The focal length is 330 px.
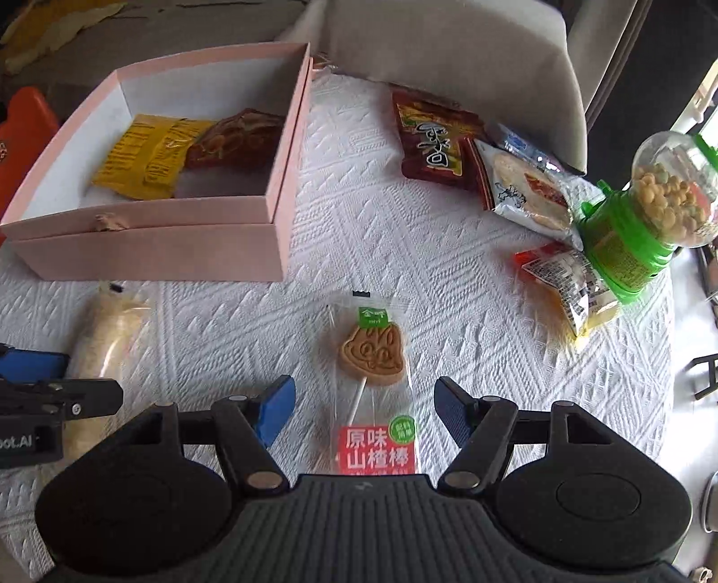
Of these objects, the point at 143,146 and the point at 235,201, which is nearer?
the point at 235,201

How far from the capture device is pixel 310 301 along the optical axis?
19.7 centimetres

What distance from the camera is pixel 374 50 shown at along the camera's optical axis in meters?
0.273

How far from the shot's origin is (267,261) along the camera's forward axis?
181 mm

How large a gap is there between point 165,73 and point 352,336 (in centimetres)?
29.4

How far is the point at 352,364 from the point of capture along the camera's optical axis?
16.7cm

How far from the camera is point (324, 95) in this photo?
0.952 feet

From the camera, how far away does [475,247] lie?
227 millimetres

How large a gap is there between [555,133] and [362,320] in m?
0.258

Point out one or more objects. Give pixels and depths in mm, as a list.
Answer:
- pale cracker [525,188]: 222 mm
- rabbit-shaped lollipop [373,350]: 172 mm
- bluish wrapper [516,139]: 251 mm

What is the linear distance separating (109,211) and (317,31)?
289mm

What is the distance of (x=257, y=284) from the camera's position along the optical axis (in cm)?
19.8

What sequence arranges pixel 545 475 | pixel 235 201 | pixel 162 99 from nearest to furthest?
pixel 545 475
pixel 235 201
pixel 162 99

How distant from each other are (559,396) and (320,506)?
0.193 metres

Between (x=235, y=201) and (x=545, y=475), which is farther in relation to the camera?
(x=235, y=201)

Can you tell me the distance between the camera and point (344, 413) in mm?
168

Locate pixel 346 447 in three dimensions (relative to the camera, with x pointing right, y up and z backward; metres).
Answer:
(-0.007, -0.067, -0.145)

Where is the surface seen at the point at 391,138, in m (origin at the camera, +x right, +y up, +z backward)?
(0.025, 0.143, -0.267)
